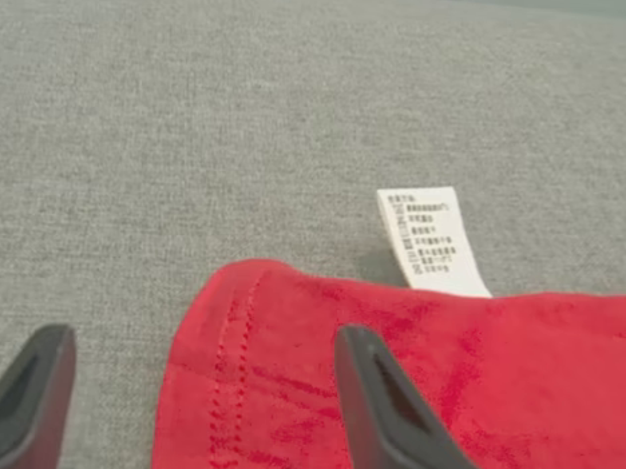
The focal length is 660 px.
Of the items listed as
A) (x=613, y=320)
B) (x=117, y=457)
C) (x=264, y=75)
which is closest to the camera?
(x=117, y=457)

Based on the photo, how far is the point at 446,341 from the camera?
15.8 centimetres

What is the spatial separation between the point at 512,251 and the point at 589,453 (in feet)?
0.211

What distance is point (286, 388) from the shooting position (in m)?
0.141

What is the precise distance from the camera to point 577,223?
20.9cm

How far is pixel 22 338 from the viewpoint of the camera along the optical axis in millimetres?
139

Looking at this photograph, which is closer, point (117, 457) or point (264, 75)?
point (117, 457)

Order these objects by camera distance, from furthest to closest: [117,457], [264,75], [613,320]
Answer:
[264,75], [613,320], [117,457]

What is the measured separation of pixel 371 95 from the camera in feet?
0.796

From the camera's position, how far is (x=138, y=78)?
0.739 feet

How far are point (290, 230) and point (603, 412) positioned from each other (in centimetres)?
8.5

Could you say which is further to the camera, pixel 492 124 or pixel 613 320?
pixel 492 124

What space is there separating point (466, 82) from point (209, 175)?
4.57 inches

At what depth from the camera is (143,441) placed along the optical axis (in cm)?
12.9

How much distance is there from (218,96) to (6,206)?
86 millimetres

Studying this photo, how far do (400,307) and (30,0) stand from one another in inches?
7.77

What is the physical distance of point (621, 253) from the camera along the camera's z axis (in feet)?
0.667

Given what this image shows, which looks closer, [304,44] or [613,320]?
[613,320]

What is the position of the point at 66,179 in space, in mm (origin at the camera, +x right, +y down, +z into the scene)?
(-70, -16, 180)

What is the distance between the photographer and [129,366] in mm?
140

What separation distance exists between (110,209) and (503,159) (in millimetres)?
126

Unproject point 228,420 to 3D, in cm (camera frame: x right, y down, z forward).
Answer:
(-1.7, 3.9, 13.3)

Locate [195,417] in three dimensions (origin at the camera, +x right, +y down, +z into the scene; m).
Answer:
(-0.024, 0.038, 0.132)
